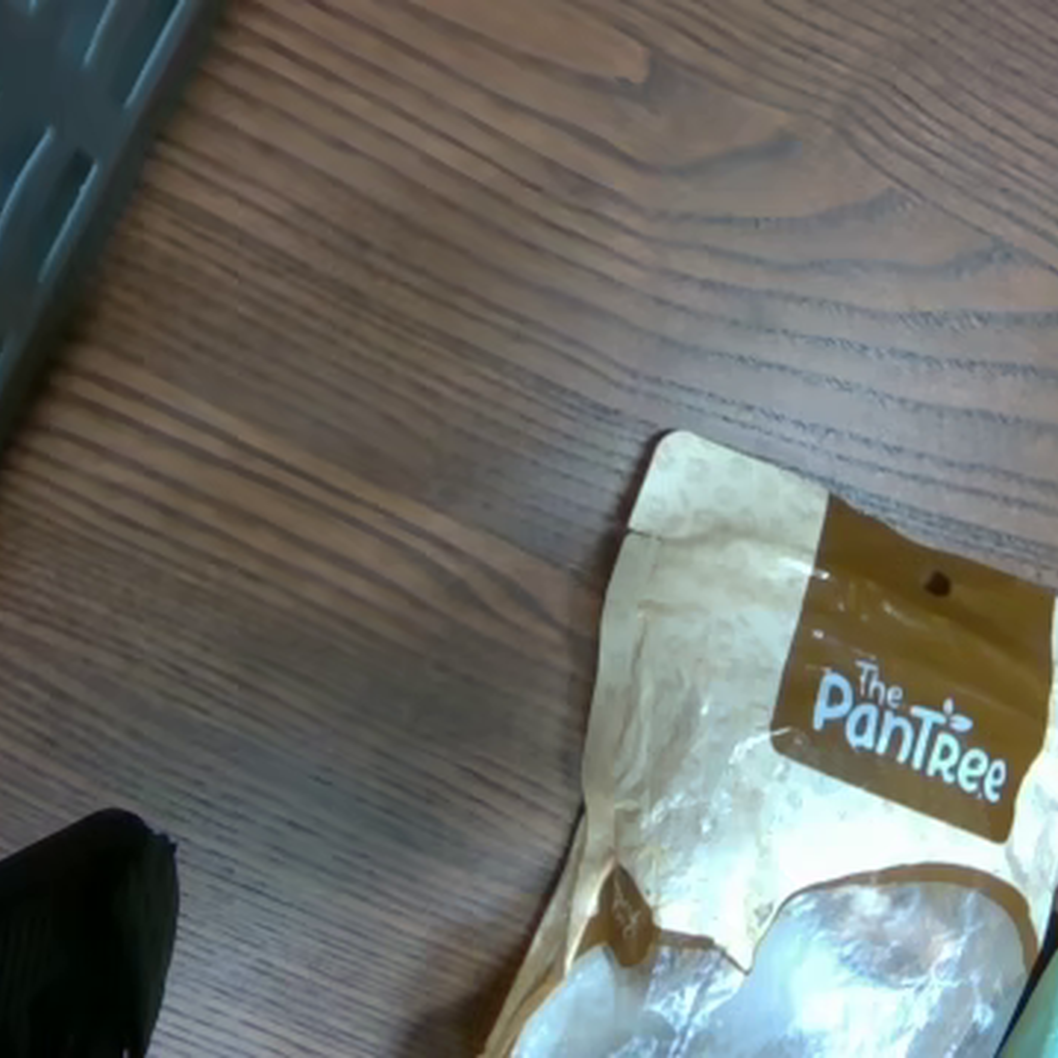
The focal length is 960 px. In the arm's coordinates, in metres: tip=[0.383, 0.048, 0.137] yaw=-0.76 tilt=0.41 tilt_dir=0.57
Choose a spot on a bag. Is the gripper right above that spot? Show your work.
Bag: pixel (853, 733)
Where the gripper would land: (551, 632)
Offset right in the image ≈ 0.066 m
Offset up in the image ≈ -0.017 m
Image right, in the arm's axes = (cos(yaw), sin(yaw)) = (cos(-0.76), sin(-0.76)) = (0.725, -0.689)
Image up, in the arm's axes = (-sin(yaw), cos(yaw)) = (0.689, 0.725)
Move = offset right × image right + offset up × image up = 0.066 × (0.725, -0.689) + (-0.017) × (0.689, 0.725) = (0.036, -0.058) m
New position = tip + move = (0.383, 0.048) + (0.036, -0.058) = (0.419, -0.010) m
Distance to move = √(0.036² + (-0.058)²) = 0.068 m
Lined up (within 0.02 m)? 0.068 ≥ 0.02, so no
